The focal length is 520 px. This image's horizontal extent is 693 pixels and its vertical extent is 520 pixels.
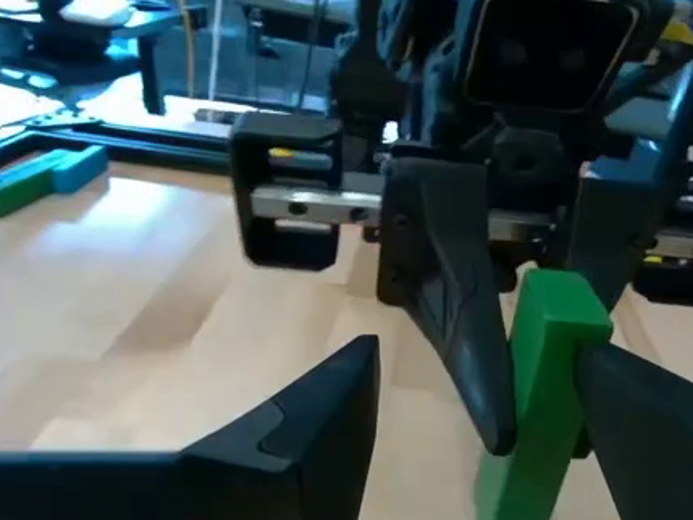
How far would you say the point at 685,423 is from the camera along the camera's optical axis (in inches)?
2.42

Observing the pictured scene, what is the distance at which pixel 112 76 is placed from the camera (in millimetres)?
2545

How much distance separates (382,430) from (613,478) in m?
0.24

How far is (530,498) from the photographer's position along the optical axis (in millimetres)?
115

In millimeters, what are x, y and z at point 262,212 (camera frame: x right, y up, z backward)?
(-26, 15, -176)

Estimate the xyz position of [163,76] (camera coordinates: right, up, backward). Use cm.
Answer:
(-71.5, 73.1, -220.8)

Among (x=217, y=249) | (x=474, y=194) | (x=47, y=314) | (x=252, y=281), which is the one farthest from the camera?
(x=217, y=249)

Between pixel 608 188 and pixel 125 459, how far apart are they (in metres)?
0.14

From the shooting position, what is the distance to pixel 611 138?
2.461 feet

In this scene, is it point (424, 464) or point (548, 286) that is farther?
point (424, 464)

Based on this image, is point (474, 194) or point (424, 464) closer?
point (474, 194)

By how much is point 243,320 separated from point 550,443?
30.7 cm

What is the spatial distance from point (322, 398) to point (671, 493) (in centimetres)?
5.0

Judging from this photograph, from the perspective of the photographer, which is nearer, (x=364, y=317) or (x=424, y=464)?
(x=424, y=464)

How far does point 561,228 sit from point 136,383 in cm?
27.7

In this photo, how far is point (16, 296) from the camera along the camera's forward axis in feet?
1.32

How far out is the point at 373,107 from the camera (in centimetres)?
54.6

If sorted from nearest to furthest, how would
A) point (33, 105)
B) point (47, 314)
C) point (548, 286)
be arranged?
point (548, 286) → point (47, 314) → point (33, 105)

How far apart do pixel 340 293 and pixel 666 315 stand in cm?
28.8

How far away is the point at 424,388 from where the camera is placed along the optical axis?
13.42 inches

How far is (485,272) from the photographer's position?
0.13 meters

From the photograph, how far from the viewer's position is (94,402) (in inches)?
12.59

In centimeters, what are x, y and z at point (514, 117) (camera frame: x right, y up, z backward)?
(5.5, 4.6, -16.4)
